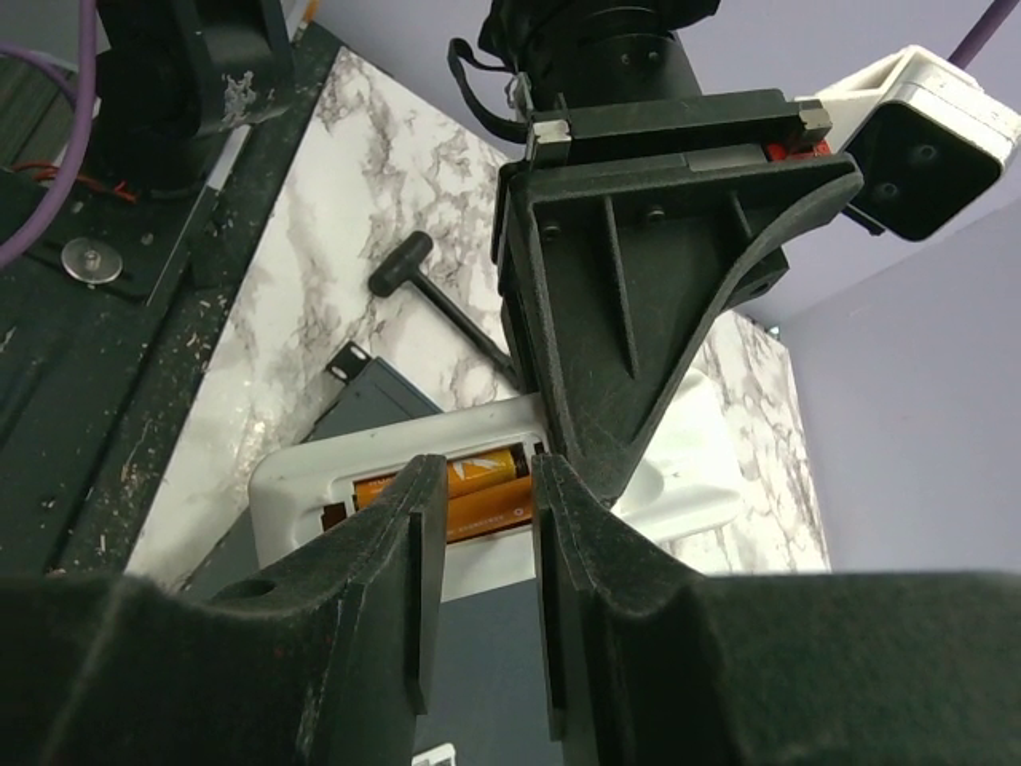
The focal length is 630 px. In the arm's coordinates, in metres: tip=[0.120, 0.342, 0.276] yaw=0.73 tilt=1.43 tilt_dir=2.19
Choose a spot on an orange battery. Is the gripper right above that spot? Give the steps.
Orange battery: pixel (495, 509)
Where the gripper would land: (457, 486)
Offset right in the picture ~ 0.009 m
Offset up in the picture ~ -0.005 m
Picture right, in the arm's axes = (cos(yaw), sin(yaw)) = (cos(0.73), sin(0.73)) = (0.745, 0.667)
Picture up, in the arm's axes = (-sin(yaw), cos(yaw)) = (-0.667, 0.745)
Move = offset right * picture right + offset up * picture up = 0.009 * (0.745, 0.667) + (-0.005) * (-0.667, 0.745) = (0.010, 0.002) m
Target = tip + move = (0.120, 0.342) + (0.010, 0.002) = (0.130, 0.344) m
Distance to move = sqrt(0.010**2 + 0.002**2) = 0.010 m
Lined up (within 0.02 m)? 0.010 < 0.02, so yes
